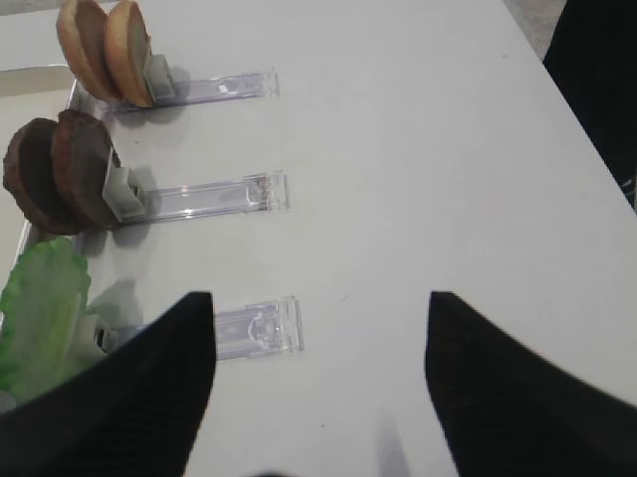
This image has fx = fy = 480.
deeper of pixel x=540, y=76 and the lettuce @ x=42, y=308 - pixel x=540, y=76
depth of pixel x=392, y=336 - 33 cm
camera depth of pixel x=194, y=331 - 10 cm
pixel x=308, y=182 distance from viewpoint - 42 cm
pixel x=353, y=107 vs pixel x=181, y=286 closest - pixel x=181, y=286
pixel x=194, y=331 / the lettuce @ x=42, y=308 distance - 21 cm
